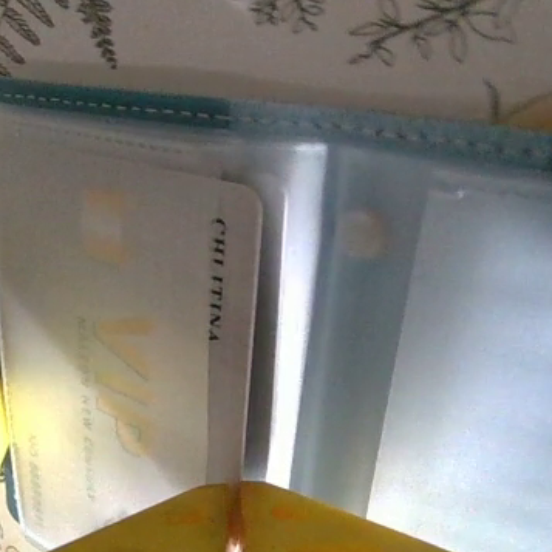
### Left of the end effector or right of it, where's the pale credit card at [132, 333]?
Left.

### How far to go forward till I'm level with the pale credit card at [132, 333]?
0.016 m.

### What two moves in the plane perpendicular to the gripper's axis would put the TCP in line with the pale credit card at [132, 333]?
0.016 m to the left, 0.023 m up.

